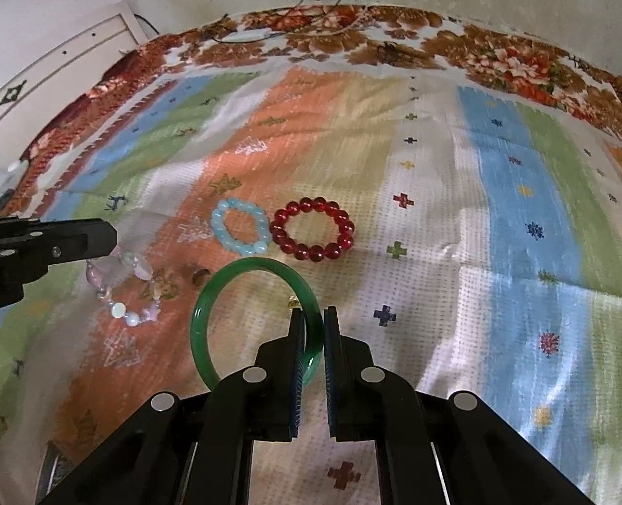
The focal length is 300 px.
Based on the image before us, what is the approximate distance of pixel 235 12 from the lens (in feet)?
2.398

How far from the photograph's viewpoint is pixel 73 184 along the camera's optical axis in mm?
365

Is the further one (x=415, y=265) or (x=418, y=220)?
(x=418, y=220)

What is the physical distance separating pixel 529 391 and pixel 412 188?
0.688 feet

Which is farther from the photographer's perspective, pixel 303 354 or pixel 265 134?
pixel 265 134

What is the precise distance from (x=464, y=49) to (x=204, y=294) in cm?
74.8

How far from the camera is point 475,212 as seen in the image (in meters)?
0.243

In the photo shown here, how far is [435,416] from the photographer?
2.56 inches

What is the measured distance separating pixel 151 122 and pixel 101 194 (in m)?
0.193

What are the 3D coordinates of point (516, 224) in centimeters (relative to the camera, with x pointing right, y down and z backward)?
(19.6, -2.7, -23.4)

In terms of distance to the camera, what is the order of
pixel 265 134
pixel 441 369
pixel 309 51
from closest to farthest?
pixel 441 369 → pixel 265 134 → pixel 309 51

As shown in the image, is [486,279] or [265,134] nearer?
[486,279]

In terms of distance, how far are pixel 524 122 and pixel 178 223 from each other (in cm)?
52.3

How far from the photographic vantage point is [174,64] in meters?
0.649

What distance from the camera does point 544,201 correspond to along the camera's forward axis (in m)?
0.249

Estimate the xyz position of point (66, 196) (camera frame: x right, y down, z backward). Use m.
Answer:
(-0.390, -0.087, -0.346)

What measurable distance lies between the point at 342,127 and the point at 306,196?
0.138 metres

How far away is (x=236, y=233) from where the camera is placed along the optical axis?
0.266 m

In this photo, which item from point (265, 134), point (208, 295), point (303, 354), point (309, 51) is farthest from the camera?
point (309, 51)

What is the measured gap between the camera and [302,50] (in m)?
0.576

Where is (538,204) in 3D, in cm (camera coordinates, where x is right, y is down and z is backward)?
(24.4, -5.1, -24.7)

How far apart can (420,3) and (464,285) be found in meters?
0.834

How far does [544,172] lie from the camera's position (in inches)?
11.02
